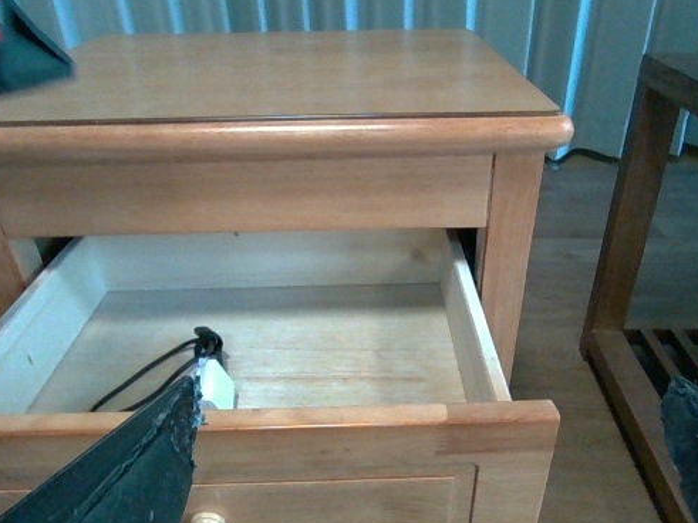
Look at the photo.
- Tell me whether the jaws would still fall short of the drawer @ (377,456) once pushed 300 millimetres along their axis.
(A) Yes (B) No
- B
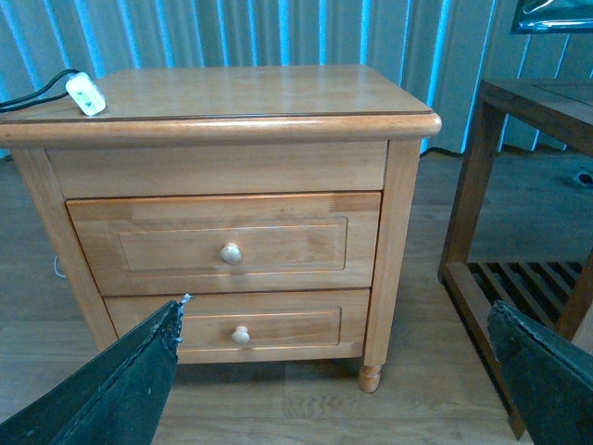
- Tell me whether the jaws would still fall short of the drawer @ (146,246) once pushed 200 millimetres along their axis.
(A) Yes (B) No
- A
